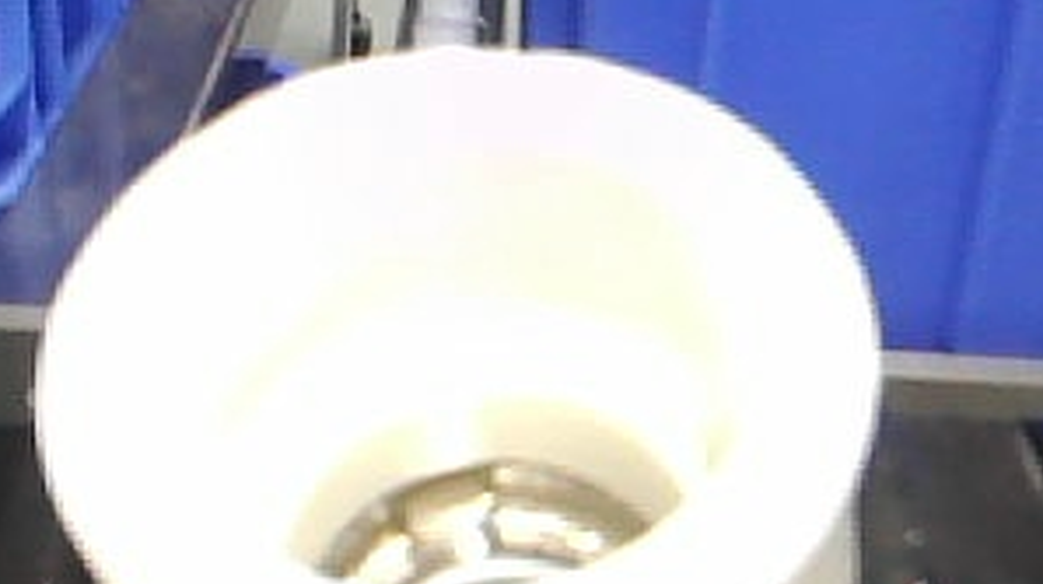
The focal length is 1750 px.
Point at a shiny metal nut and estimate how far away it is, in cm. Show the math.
Location: (484, 529)
Endpoints: (328, 550), (626, 505)
Size in pixels = √((626 - 328)² + (550 - 505)²) = 301 px
Actual size ≈ 1.7 cm
Depth = focal length × actual size / size in pixels = 1750 × 1.7 / 301 = 9.9 cm
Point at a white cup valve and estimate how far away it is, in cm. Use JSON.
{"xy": [456, 344], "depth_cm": 10.8}
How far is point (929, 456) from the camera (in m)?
0.106
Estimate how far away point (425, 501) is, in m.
0.103
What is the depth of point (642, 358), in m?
0.104
